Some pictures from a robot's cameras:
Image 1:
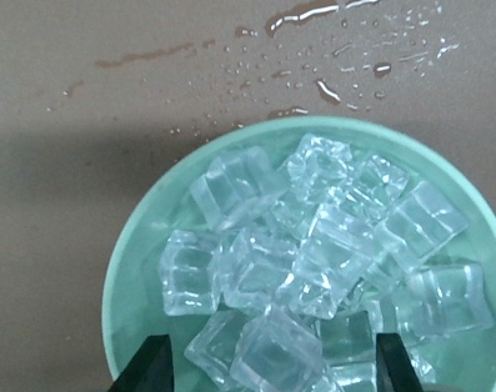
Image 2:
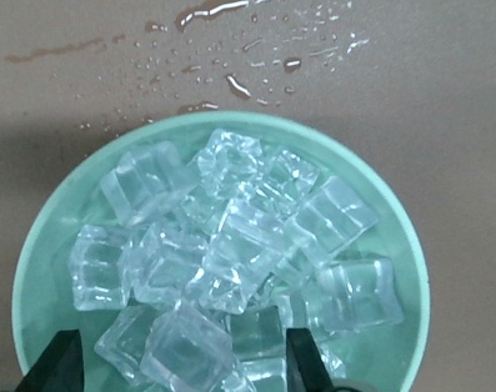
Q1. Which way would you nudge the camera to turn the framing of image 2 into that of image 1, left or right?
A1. left

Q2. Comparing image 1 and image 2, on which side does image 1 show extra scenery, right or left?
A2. left

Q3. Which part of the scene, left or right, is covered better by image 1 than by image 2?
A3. left

